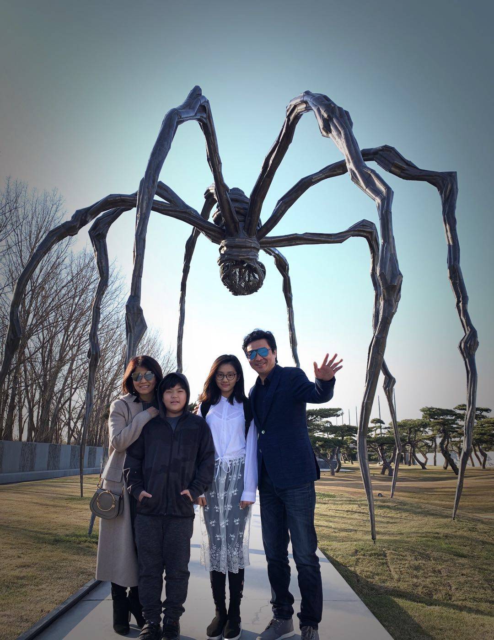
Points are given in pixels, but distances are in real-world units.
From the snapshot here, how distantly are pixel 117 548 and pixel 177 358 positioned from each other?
8.47ft

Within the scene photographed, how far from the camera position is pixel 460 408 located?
8.52 metres

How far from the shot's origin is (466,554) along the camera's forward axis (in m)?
3.17

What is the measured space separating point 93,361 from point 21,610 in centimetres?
151

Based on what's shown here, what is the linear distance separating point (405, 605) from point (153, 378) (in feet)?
5.96

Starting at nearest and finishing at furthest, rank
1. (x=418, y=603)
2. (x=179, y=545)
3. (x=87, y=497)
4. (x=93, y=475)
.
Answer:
(x=179, y=545) → (x=418, y=603) → (x=87, y=497) → (x=93, y=475)

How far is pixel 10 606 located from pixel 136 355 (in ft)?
4.64

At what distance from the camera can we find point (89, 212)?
341 cm

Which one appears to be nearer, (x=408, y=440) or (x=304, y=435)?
(x=304, y=435)

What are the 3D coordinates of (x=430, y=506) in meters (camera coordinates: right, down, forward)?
(2.19, 2.23, 5.11)

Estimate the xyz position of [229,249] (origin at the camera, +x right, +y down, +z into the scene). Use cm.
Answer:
(-14, -58, 351)

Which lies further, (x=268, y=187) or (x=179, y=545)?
(x=268, y=187)

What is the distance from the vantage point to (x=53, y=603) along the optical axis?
224cm

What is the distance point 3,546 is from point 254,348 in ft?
8.75

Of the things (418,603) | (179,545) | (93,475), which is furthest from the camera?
(93,475)

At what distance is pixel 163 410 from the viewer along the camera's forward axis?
211cm

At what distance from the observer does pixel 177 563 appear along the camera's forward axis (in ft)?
6.23

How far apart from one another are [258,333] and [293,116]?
61.3 inches

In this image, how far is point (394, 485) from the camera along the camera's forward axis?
385 cm

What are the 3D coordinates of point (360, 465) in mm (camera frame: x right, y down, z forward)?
(585, 750, 2203)

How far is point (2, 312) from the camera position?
9312 mm

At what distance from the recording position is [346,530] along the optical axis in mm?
4227

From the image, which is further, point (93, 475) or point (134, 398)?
point (93, 475)
